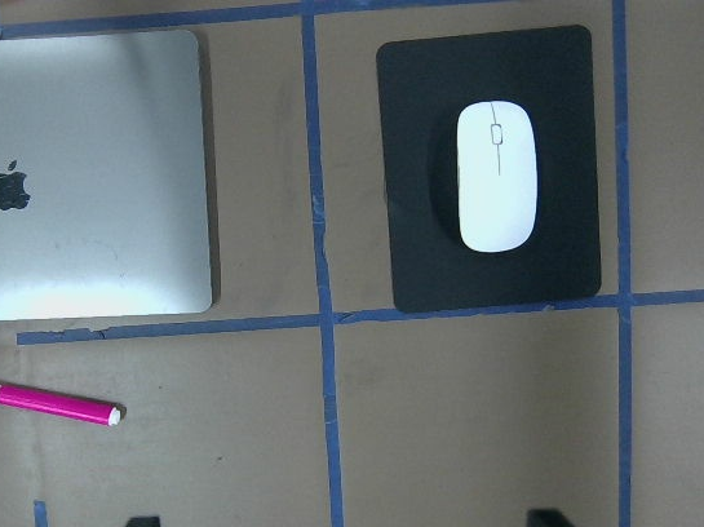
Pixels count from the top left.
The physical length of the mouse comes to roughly 11.3 centimeters.
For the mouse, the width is 5.9 centimeters.
